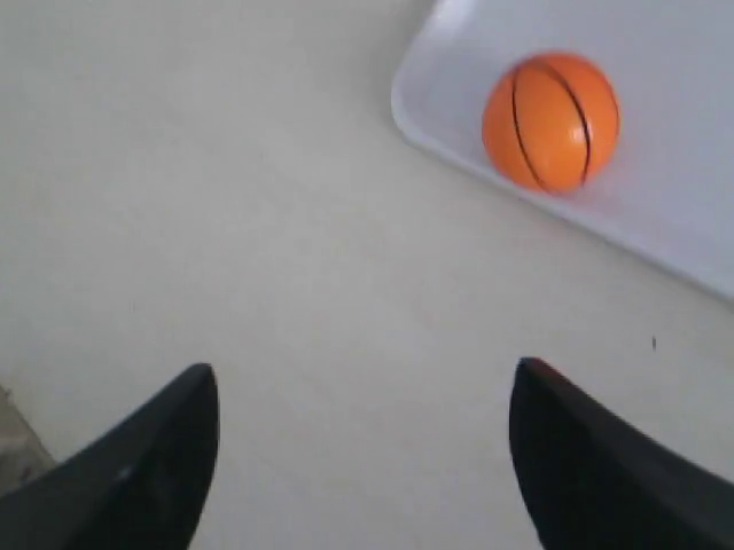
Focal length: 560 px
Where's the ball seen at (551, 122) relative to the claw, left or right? Right.
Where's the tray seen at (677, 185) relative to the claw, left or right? Right.
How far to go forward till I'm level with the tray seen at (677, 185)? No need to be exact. 15 cm.
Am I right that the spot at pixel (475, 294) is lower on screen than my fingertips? No.
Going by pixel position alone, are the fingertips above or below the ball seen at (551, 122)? Below.
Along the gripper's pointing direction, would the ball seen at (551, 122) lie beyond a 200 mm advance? No.
